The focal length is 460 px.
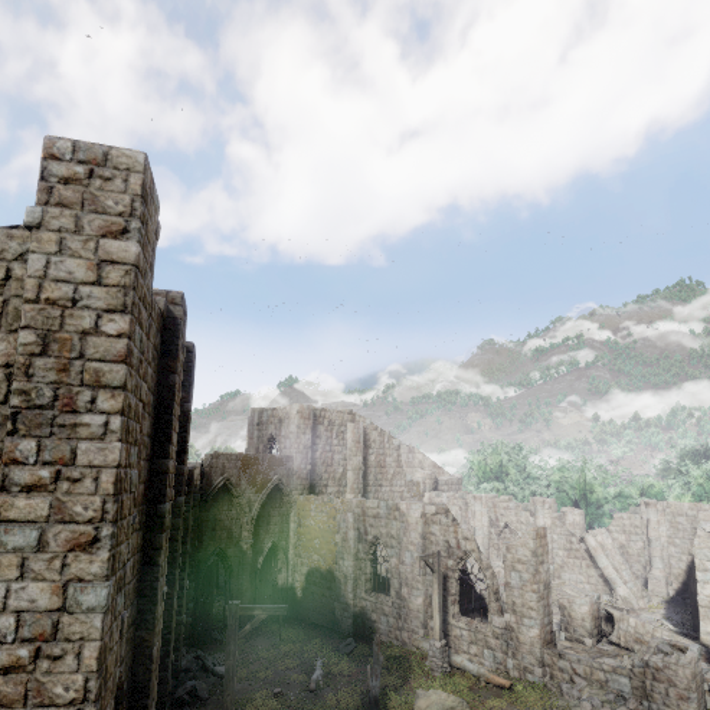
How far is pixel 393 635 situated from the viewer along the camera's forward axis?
22.3 m

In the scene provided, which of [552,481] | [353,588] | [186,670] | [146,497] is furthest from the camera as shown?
[552,481]

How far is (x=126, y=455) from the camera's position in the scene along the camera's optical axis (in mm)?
5842

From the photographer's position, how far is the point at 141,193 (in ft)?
20.6

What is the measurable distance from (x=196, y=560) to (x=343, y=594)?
819cm

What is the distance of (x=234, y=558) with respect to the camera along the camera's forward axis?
2494cm

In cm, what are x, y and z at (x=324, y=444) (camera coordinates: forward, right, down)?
(3194, -221, 640)

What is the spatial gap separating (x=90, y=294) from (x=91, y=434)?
1.80 metres

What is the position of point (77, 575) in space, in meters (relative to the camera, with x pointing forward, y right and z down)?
(5.07, -3.30, 2.62)

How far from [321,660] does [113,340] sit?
19.2 m

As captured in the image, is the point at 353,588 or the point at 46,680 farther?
the point at 353,588

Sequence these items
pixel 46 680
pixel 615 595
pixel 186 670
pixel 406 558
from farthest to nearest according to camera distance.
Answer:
pixel 615 595 > pixel 406 558 > pixel 186 670 > pixel 46 680

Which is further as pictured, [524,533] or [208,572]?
[208,572]

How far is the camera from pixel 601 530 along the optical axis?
1191 inches

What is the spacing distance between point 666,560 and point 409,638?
20511 millimetres

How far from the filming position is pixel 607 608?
21493mm

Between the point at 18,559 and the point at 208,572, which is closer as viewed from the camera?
the point at 18,559

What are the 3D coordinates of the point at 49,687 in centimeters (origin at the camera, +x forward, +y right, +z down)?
(472, -345, 377)

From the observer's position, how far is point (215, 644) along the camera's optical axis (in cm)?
2241

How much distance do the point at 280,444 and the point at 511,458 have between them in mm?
29660

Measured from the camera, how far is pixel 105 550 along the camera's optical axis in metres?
5.20

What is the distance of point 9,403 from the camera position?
208 inches

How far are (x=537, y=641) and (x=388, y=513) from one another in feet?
28.6
